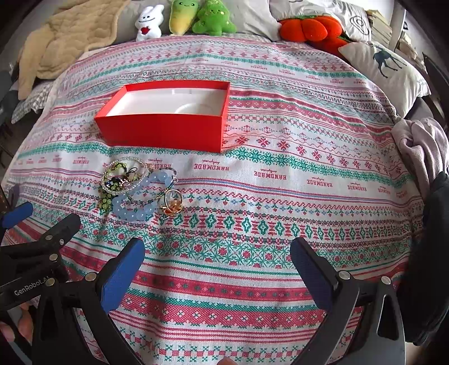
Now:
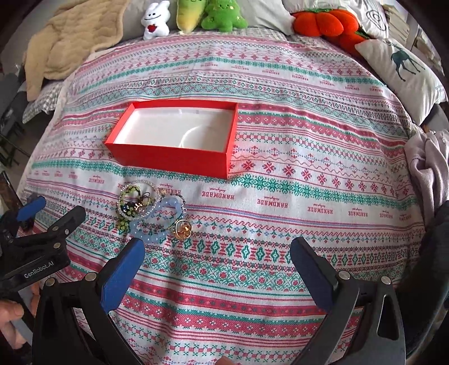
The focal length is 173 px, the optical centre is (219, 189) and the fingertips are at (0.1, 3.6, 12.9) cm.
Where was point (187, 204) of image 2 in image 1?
[177, 177]
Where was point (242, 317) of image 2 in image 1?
[249, 305]
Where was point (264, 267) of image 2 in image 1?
[269, 242]
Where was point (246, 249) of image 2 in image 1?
[247, 222]
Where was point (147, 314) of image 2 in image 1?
[128, 309]
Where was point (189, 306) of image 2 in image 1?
[182, 295]
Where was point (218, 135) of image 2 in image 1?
[211, 110]
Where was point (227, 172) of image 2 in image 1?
[220, 146]
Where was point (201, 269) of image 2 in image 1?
[196, 245]
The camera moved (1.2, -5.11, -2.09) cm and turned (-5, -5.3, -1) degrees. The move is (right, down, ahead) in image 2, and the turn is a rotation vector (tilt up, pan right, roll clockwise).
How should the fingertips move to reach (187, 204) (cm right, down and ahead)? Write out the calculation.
Match in image 1: (177, 177)
Lens distortion: small
With the camera's turn undone = (177, 177) rotated by (5, 5.3, 1) degrees = (194, 161)
Shift in y = 161 - 204 = -43 px
Pixels from centre = 161 - 189 = -28 px
Depth = (focal length * move down - pixels from centre * move ahead) / shift = (173 * (-5.11) - (-28) * (-2.09)) / (-43) = (-884.03 - 58.52) / (-43) = -942.55 / (-43) = 21.9 cm
Right of the camera = (x - centre x) * depth / focal length = (187 - 219) * 21.9 / 173 = -4.1 cm
Down from the camera = (y - centre y) * depth / focal length = (204 - 189) * 21.9 / 173 = 1.9 cm
Offset = (right, down, depth) - fingertips = (-4.1, 1.9, 21.9) - (0.1, 3.6, 12.9) = (-4.2, -1.7, 9.0) cm
Between the fingers? no
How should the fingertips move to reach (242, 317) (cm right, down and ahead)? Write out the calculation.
Match in image 1: (249, 305)
Lens distortion: too large to triangulate
Depth ≈ 15.8 cm
Right of the camera ≈ 2.6 cm
Down from the camera ≈ 14.7 cm
Offset = (right, down, depth) - fingertips = (2.6, 14.7, 15.8) - (0.1, 3.6, 12.9) = (2.5, 11.1, 2.9) cm
Between the fingers? no
